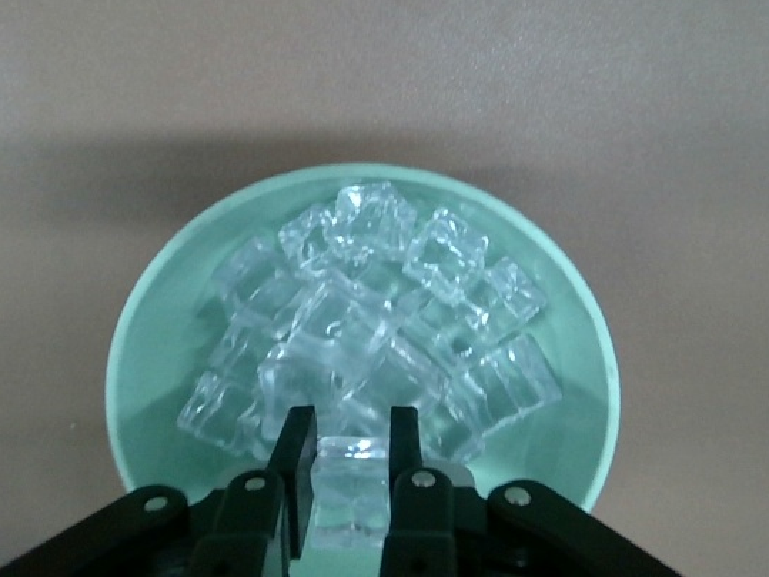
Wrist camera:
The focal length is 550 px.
What's the ice at [444, 259]'s width?
About 0.8 in.
Where along the depth axis is the pale green bowl, counting from the camera?
About 6.2 in.
depth of the ice at [444, 259]
About 6.4 in.
